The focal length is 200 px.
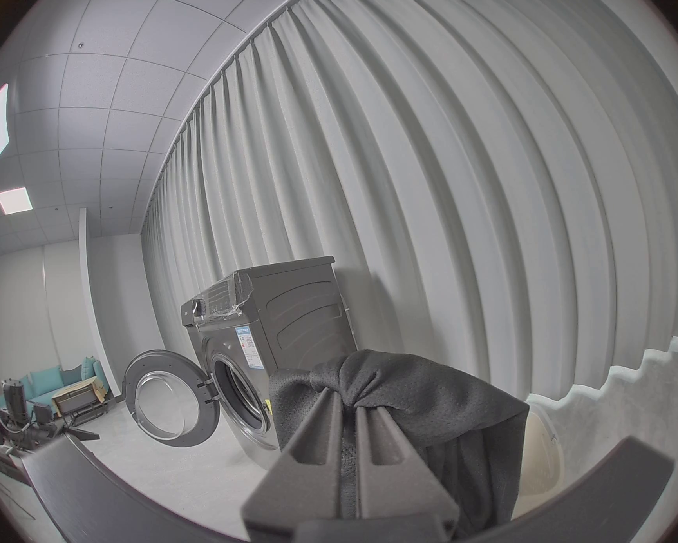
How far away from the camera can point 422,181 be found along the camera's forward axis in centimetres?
67.3

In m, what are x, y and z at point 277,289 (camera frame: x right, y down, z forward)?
(-0.162, 0.047, 0.529)

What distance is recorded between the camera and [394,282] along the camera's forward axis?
2.570 ft

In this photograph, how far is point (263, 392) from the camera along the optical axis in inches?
18.17

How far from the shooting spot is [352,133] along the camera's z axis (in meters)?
0.80

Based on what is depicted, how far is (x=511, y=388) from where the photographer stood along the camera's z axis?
58.0 cm

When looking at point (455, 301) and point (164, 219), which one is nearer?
point (455, 301)

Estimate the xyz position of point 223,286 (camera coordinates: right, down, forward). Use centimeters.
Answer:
(-29.3, 3.7, 47.4)

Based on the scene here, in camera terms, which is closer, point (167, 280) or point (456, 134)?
point (456, 134)

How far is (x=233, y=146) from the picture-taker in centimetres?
123.8

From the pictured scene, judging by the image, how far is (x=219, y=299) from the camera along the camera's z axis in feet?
1.61

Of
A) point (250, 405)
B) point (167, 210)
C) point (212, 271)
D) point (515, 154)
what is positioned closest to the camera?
point (515, 154)

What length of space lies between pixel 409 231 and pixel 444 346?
51.3 centimetres

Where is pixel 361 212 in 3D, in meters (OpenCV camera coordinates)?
(0.095, -0.247, 0.834)

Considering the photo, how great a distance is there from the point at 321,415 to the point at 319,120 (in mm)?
1221

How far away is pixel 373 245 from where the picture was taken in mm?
823

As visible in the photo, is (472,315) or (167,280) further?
(167,280)

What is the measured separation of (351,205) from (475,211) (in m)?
0.51

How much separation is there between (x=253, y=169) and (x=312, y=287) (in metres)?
0.93

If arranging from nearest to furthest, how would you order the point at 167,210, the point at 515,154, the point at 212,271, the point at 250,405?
the point at 515,154 < the point at 250,405 < the point at 212,271 < the point at 167,210

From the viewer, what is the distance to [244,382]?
20.67 inches

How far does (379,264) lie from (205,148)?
6.035ft

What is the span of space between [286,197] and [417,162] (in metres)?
0.65
